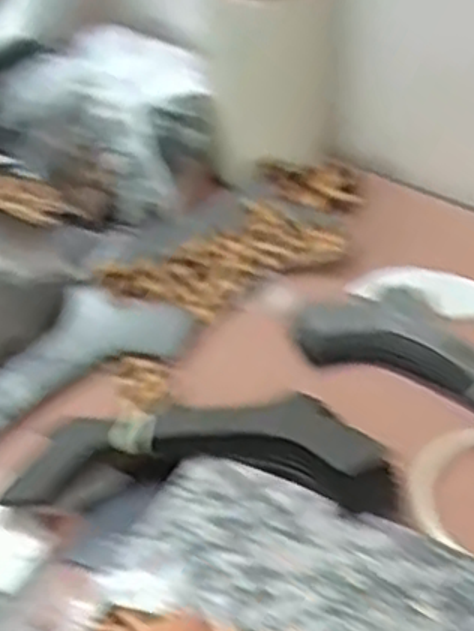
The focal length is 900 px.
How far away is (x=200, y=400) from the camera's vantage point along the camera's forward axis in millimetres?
525

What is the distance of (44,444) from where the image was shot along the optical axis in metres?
0.492

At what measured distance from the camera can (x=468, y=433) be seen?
48.6 cm

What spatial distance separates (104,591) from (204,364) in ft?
0.570

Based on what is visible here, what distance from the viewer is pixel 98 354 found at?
0.548m

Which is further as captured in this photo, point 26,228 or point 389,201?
point 389,201

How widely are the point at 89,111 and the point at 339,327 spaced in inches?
8.98

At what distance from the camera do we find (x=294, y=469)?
1.545 ft

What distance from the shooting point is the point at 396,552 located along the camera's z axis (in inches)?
16.80

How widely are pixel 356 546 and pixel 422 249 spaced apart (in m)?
0.257

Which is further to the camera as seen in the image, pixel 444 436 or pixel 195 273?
pixel 195 273

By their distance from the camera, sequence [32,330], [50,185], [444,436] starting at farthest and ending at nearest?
[50,185] → [32,330] → [444,436]

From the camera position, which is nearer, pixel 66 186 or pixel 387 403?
pixel 387 403

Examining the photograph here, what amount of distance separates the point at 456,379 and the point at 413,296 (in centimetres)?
8.4

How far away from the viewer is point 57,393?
52.5 centimetres

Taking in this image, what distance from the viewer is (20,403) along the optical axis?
519 mm

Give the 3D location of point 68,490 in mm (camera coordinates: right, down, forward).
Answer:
(-88, 92, 464)

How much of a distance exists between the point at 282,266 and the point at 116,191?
0.121m

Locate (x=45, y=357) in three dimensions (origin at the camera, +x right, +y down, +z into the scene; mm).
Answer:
(-113, 26, 536)

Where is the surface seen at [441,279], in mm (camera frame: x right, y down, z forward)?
(135, -22, 599)

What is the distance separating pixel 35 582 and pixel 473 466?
0.235 meters

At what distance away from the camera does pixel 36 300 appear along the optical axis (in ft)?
1.789

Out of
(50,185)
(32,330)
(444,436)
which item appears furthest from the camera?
(50,185)
